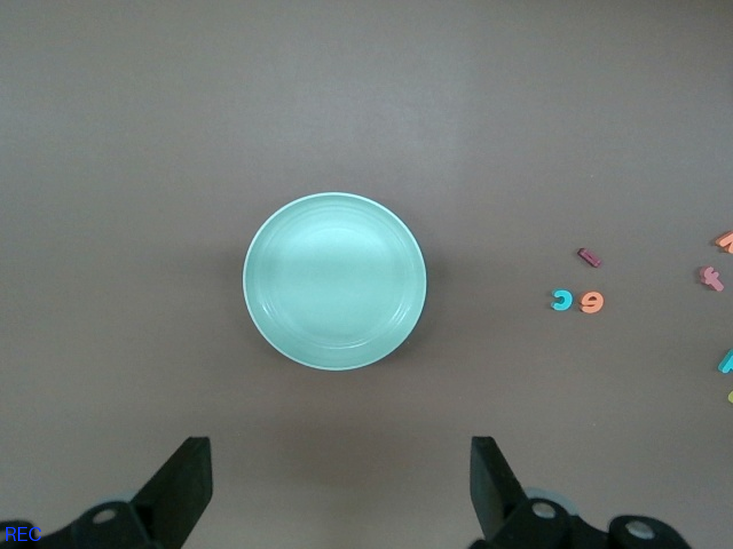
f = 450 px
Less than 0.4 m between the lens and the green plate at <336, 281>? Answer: no
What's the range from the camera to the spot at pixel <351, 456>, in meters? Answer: Roughly 0.553 m from the viewpoint.
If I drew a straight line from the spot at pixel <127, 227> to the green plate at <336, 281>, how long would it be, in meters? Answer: About 0.239 m, straight-line.
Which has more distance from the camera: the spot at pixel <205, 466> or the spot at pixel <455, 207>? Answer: The spot at pixel <455, 207>, I'd say.
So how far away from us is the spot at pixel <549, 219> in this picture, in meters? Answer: Depth: 0.493 m.
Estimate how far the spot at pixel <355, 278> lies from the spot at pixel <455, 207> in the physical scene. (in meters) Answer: The distance is about 0.136 m.
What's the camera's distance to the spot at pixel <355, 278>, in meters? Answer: 0.501 m from the camera.
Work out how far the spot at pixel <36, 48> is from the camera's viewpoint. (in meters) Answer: Estimated at 0.450 m.
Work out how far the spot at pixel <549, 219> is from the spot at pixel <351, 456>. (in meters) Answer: Estimated: 0.371 m.
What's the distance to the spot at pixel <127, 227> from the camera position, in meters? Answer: Roughly 0.489 m from the viewpoint.
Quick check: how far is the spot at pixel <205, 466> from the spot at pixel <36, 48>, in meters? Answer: Roughly 0.513 m in a straight line.
